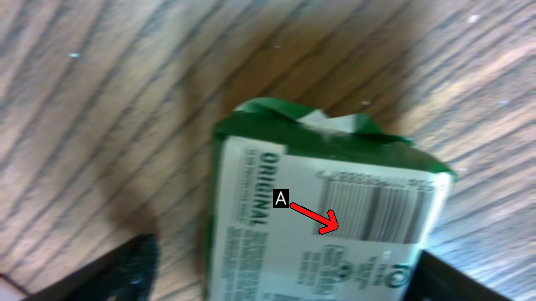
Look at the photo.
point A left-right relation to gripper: right
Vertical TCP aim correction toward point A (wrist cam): up
